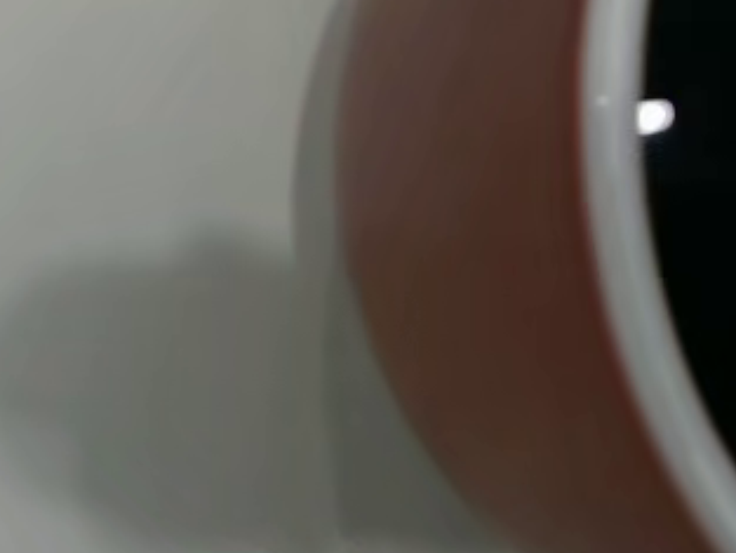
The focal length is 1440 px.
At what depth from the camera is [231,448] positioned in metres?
0.172

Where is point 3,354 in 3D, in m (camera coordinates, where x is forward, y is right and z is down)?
(0.171, -0.043, 0.009)

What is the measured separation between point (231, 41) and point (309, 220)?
0.023 metres

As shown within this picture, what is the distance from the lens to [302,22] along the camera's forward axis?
173 mm

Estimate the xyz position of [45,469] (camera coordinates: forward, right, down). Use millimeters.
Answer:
(171, -38, 23)

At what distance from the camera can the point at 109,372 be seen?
0.171 m

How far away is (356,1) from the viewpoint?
0.172m

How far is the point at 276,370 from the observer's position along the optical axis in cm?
17.3

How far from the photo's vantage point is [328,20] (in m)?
0.174

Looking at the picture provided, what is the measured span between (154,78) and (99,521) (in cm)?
5.3

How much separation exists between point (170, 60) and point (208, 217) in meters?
0.019

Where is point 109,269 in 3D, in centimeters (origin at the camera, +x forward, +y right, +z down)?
(17.2, -3.1, -0.1)

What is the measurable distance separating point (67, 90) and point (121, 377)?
0.034 metres

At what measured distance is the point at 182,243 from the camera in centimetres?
17.2

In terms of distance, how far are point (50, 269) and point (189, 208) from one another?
0.058 ft

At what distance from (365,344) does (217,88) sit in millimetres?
35

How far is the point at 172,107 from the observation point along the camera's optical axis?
172 millimetres

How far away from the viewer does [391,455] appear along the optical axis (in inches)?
6.85
